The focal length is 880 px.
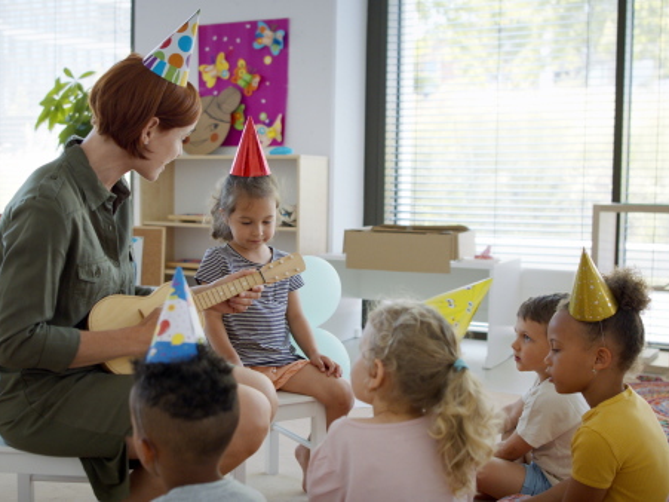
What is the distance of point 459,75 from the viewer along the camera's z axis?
4.94m

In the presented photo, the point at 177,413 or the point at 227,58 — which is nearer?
the point at 177,413

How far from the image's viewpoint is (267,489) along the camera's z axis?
8.32 feet

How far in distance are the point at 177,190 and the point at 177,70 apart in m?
3.54

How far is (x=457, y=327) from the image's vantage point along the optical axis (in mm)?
1877

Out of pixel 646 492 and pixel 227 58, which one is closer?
pixel 646 492

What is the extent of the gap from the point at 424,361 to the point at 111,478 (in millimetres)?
651

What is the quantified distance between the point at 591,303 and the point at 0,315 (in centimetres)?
117

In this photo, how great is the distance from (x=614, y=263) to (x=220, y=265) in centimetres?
285

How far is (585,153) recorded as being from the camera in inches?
184

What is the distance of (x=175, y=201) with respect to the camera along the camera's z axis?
17.6ft

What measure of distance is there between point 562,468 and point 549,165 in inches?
116

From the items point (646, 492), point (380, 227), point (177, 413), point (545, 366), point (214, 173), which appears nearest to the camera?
point (177, 413)

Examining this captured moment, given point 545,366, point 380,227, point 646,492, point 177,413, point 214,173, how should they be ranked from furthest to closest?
point 214,173 → point 380,227 → point 545,366 → point 646,492 → point 177,413

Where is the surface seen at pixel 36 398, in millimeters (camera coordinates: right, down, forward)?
(-579, 286, 1704)

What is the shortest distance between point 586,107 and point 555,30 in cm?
44

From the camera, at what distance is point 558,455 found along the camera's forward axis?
207 centimetres

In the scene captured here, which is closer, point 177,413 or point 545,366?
point 177,413

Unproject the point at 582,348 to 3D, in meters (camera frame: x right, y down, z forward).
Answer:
(0.52, 0.20, 1.85)

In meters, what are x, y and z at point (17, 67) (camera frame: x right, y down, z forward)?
(-2.17, -1.25, 6.01)

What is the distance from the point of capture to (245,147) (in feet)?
8.31

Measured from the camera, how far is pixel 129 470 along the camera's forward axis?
5.73 feet

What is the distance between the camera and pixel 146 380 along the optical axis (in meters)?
1.26
